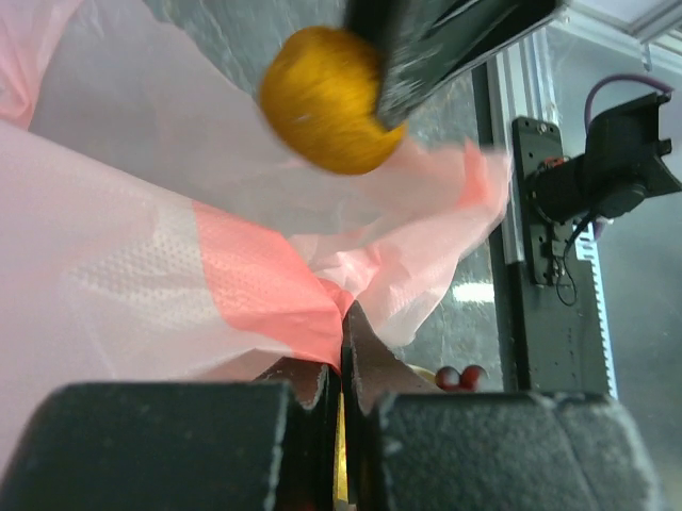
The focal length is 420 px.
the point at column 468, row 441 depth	1.2 inches
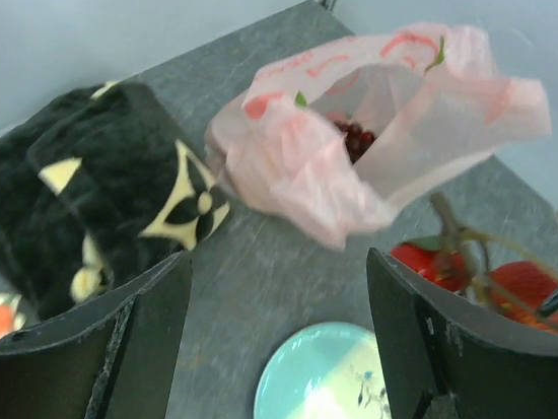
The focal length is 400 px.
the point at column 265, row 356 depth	19.0 inches
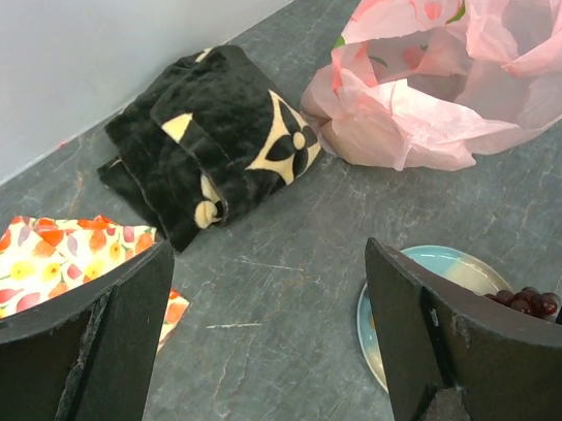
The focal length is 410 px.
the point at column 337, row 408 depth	18.6 inches
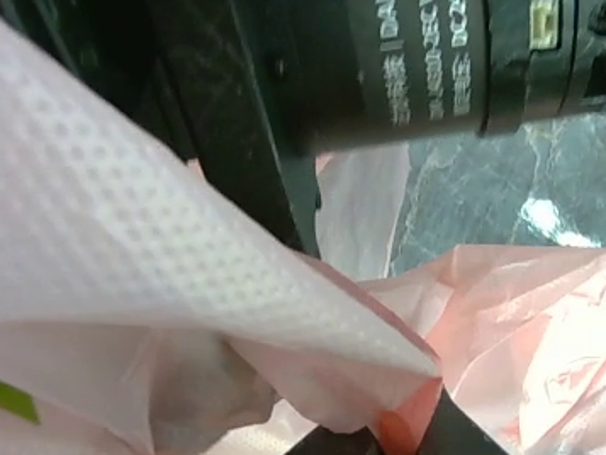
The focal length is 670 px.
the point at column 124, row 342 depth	4.1 inches
